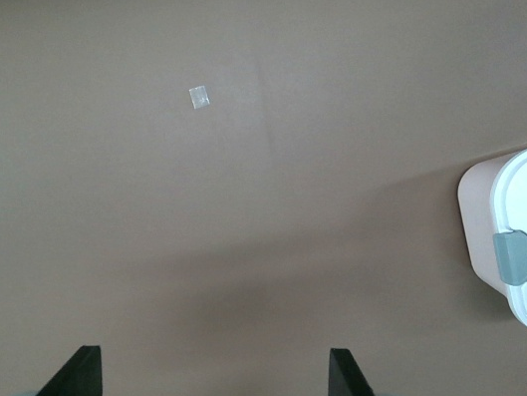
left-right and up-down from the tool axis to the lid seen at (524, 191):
right by 0.336m / up by 0.060m
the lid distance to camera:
0.440m
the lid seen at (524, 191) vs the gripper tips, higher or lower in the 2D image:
higher
